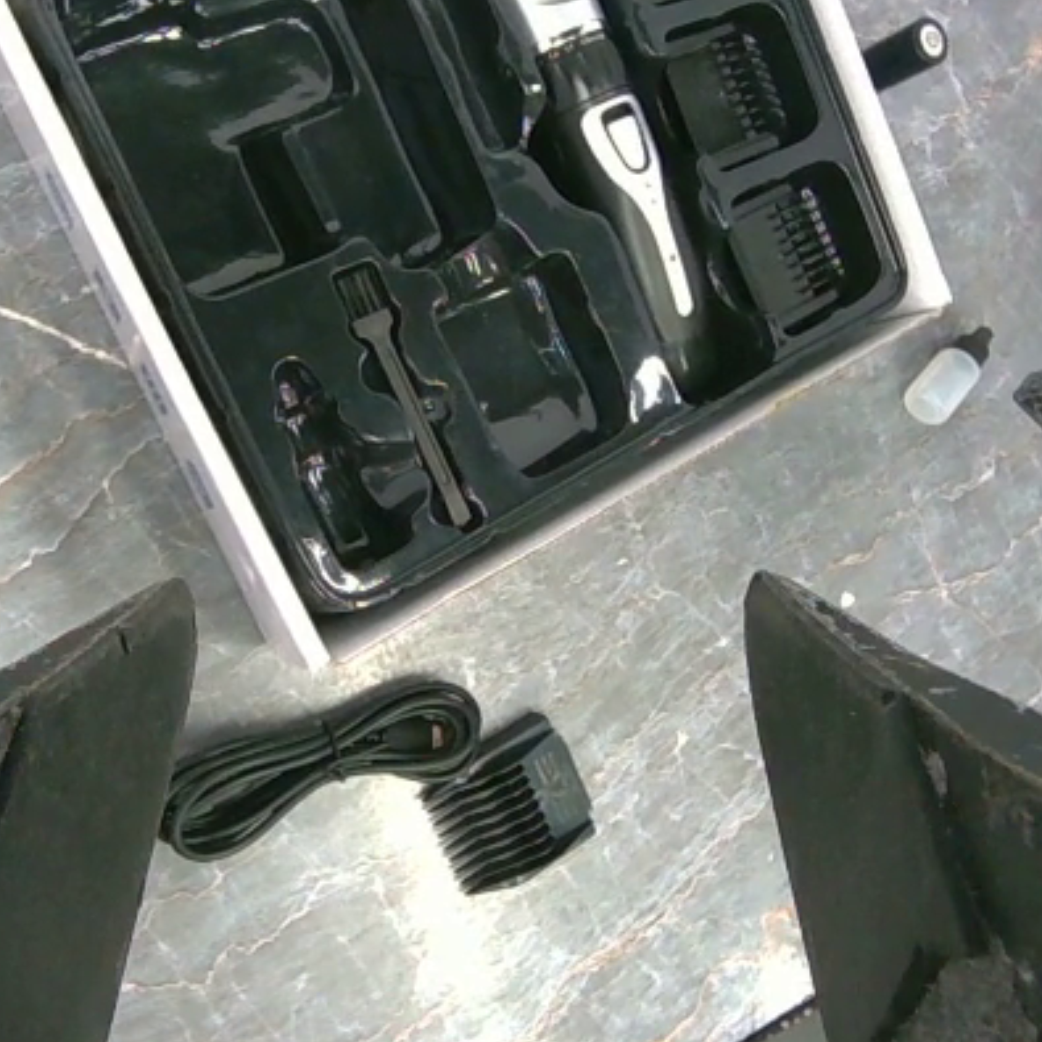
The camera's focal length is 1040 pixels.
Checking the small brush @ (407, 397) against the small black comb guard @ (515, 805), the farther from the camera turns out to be the small black comb guard.
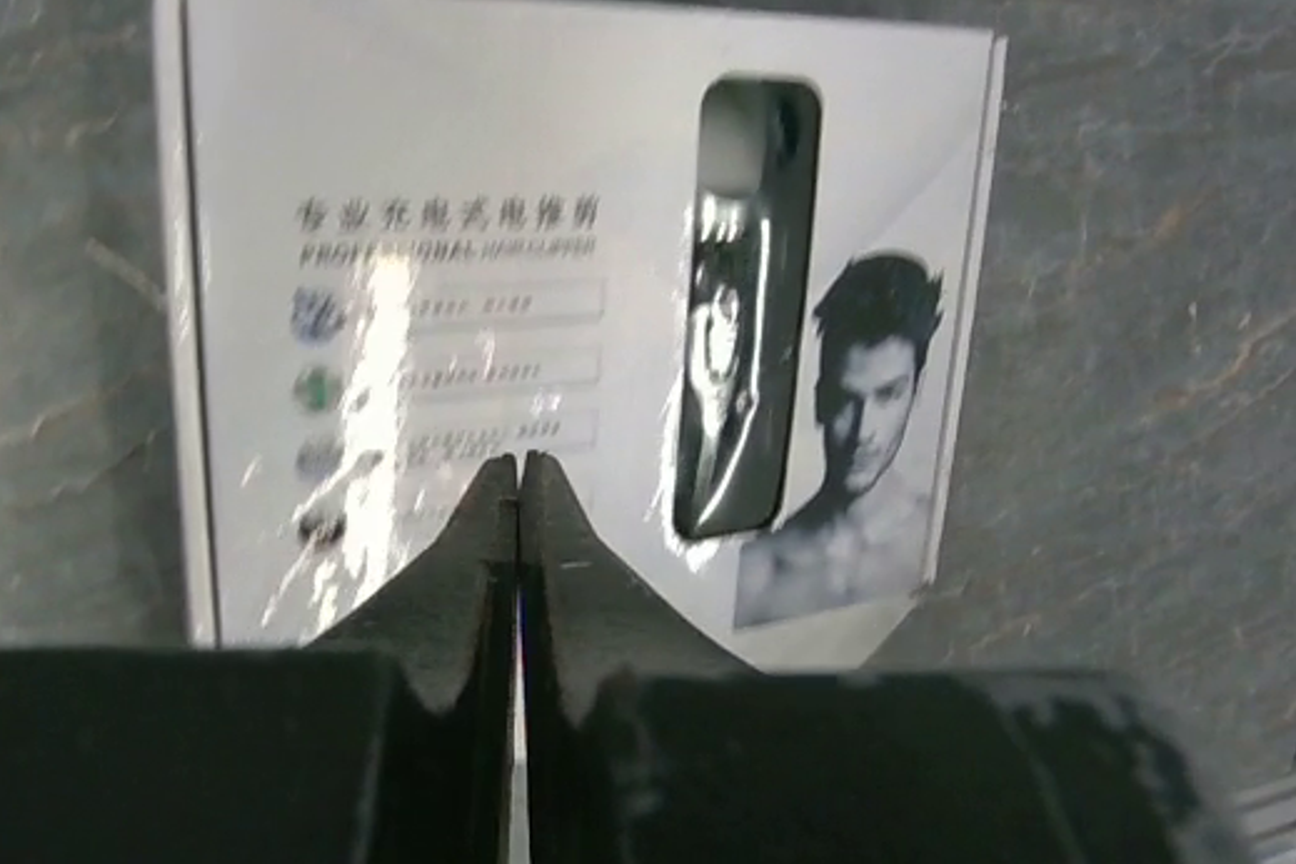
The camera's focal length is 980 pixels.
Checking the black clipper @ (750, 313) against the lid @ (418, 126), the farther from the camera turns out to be the black clipper.
